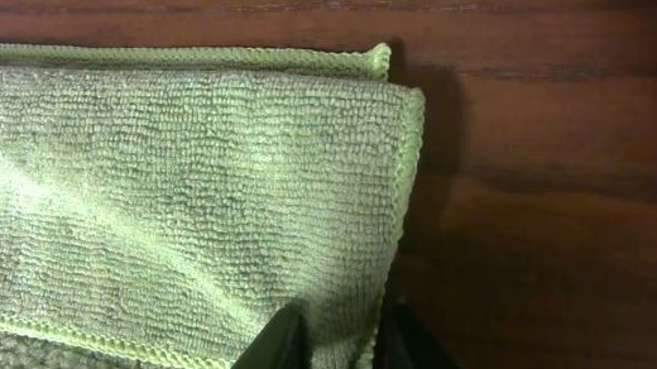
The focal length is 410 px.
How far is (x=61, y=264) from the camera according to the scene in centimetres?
11.2

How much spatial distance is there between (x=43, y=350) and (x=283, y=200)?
8.1 cm

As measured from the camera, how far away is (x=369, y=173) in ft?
0.291

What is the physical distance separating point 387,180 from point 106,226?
76 mm

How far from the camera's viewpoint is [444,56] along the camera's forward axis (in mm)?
102

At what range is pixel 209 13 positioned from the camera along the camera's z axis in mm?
124

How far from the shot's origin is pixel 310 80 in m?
0.096

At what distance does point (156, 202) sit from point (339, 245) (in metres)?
0.049

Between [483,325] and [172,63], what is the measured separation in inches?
4.37

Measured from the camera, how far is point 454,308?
9.5 cm

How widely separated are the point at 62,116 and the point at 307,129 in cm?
7.0

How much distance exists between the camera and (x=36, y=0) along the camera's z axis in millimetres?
146

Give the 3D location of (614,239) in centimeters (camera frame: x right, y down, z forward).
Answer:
(6.2, 1.2, 8.6)

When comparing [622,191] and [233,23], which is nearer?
[622,191]

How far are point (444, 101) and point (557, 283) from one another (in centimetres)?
4.9

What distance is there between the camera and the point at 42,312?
0.112 meters

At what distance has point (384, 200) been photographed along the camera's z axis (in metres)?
0.088

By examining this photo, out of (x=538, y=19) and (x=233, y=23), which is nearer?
(x=538, y=19)

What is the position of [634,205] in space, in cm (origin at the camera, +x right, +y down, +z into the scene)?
(6.6, 0.4, 8.6)

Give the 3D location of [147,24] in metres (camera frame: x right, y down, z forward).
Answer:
(-0.057, -0.050, 0.130)

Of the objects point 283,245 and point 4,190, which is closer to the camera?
point 283,245
